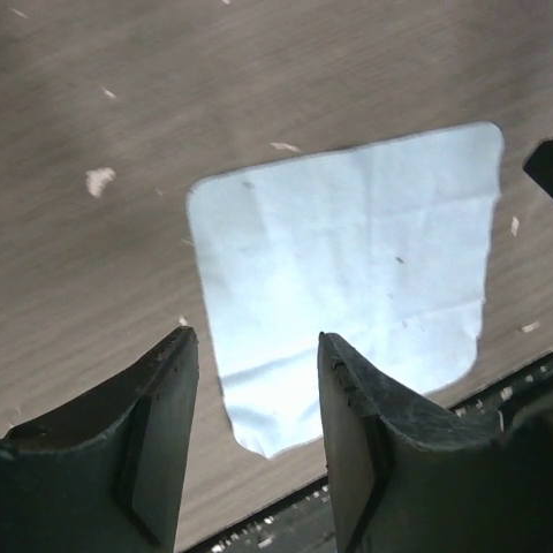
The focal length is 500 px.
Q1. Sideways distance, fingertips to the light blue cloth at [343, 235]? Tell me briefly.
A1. 3.5 cm right, roughly.

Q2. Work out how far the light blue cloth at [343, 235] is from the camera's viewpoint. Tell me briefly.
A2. Close to 20.2 cm.

